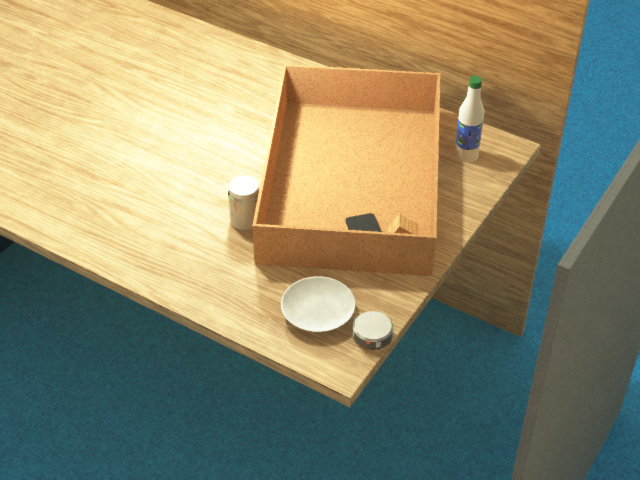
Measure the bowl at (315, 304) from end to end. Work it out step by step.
Actual size ≈ 15.7 cm
Edge pixels: (281, 304), (354, 304)
Size in the image = 354 - 281 = 73 px
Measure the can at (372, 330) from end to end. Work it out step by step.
Actual size ≈ 8.1 cm
Edge pixels: (353, 330), (392, 330)
Size in the image = 392 - 353 = 39 px
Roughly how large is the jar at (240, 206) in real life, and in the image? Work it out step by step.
Actual size ≈ 12.5 cm
Edge pixels: (237, 228), (246, 176)
Size in the image = √((246 - 237)² + (228 - 176)²) = 53 px
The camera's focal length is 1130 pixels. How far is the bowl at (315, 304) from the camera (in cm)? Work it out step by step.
Depth = focal length × actual size / size in the image = 1130 × 15.7 / 73 = 243.0 cm
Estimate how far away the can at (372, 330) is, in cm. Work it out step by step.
Depth = focal length × actual size / size in the image = 1130 × 8.1 / 39 = 234.7 cm
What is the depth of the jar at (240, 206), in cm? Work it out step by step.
Depth = focal length × actual size / size in the image = 1130 × 12.5 / 53 = 266.5 cm
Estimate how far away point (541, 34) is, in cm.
278.9
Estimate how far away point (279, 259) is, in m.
2.519
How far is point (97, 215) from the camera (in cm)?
265.1
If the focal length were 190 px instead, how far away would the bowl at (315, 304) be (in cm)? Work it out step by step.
Depth = focal length × actual size / size in the image = 190 × 15.7 / 73 = 40.9 cm
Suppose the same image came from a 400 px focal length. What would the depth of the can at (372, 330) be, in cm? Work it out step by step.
Depth = focal length × actual size / size in the image = 400 × 8.1 / 39 = 83.1 cm
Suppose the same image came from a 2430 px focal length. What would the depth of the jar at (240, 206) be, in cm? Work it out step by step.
Depth = focal length × actual size / size in the image = 2430 × 12.5 / 53 = 573.1 cm
